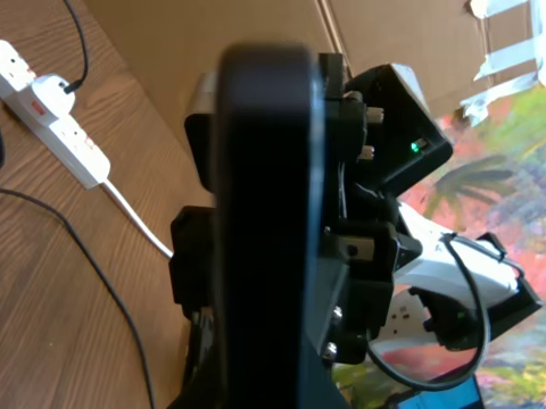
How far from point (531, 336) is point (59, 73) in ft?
6.039

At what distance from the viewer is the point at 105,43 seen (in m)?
0.759

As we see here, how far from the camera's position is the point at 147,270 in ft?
1.910

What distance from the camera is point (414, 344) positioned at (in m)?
0.446

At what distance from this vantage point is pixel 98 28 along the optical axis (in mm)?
759

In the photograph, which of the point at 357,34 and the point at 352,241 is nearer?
the point at 352,241

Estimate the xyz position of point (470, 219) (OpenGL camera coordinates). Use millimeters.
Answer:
(615, -48, -1157)

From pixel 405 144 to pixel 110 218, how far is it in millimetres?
470

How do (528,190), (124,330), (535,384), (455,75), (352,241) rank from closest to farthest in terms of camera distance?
(352,241), (124,330), (455,75), (528,190), (535,384)

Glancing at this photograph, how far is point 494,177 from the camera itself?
1.071 metres

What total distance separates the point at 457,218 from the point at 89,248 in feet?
3.472

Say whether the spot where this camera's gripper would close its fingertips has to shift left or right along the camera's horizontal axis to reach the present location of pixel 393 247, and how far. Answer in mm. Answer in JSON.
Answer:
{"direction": "right", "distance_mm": 55}

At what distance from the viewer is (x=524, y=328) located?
1479 mm

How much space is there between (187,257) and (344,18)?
0.790 meters

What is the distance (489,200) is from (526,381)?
114.9 cm

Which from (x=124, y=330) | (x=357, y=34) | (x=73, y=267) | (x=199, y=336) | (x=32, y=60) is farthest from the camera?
(x=357, y=34)

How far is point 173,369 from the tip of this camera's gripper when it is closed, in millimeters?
514

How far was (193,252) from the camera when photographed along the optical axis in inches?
6.36

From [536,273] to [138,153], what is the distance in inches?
54.38

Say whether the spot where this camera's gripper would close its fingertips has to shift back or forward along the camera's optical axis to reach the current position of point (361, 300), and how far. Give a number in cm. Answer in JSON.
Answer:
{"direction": "forward", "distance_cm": 8.1}

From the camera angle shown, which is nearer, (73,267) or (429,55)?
(73,267)

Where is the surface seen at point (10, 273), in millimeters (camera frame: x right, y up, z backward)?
(-261, -69, -360)

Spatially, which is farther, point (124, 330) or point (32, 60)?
point (32, 60)

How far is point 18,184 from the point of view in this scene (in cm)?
41.2

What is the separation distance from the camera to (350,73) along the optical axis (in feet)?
2.841

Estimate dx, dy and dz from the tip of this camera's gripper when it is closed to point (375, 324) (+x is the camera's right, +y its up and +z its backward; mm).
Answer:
(53, -25, -86)

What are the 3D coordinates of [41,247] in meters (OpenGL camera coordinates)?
(-0.260, -0.048, -0.408)
